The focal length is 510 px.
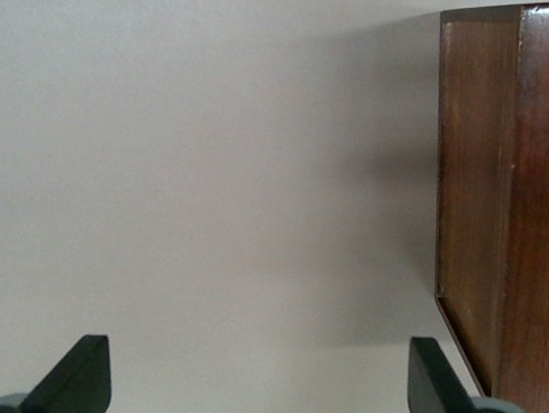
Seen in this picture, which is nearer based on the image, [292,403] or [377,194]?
[377,194]

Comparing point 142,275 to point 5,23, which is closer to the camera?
point 5,23

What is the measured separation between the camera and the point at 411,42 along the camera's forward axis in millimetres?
541

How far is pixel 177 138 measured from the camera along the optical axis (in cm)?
59.4

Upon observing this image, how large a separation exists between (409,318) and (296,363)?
16.1 cm

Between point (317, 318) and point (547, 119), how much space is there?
0.399 metres

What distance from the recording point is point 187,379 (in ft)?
2.322

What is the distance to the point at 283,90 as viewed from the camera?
1.861 feet

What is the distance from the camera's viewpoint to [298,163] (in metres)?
0.596

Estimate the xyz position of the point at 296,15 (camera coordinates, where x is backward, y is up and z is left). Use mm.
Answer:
(-539, 207, -24)

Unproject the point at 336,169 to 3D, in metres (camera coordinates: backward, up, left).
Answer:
(-0.595, 0.044, -0.073)

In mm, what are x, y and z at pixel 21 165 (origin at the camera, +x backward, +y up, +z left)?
(-615, 50, 303)

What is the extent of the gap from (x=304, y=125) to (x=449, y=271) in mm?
233

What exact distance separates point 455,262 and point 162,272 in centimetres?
35.4

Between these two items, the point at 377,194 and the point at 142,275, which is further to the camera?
the point at 142,275

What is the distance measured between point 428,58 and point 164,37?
11.53 inches

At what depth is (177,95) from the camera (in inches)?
22.71

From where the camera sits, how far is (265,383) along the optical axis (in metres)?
0.704

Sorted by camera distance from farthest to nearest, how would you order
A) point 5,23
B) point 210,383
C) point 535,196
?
point 210,383, point 5,23, point 535,196

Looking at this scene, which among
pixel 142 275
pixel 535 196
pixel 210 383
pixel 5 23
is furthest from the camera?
pixel 210 383

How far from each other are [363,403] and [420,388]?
0.610 meters

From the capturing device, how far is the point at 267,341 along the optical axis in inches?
26.80

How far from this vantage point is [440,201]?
0.590 meters
